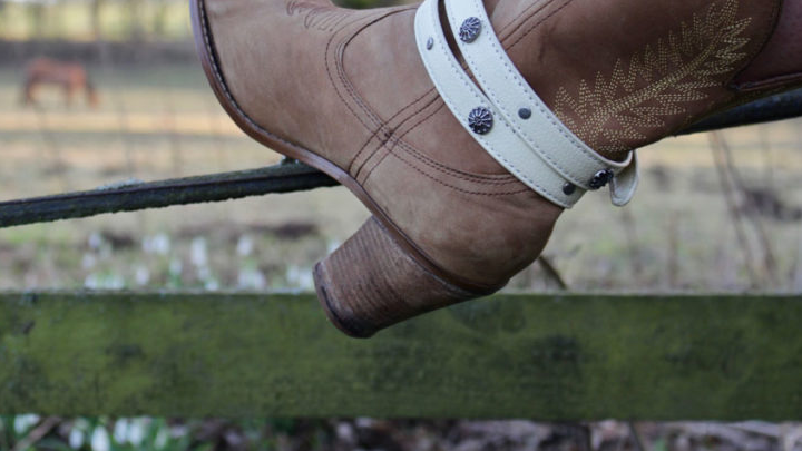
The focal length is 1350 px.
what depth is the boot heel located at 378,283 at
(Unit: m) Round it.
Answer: About 0.73 metres
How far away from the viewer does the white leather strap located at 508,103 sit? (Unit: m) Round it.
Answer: About 0.69 metres
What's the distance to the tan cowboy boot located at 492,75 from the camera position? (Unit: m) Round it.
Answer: About 0.70 metres
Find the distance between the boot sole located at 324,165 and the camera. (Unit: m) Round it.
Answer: About 0.76 metres
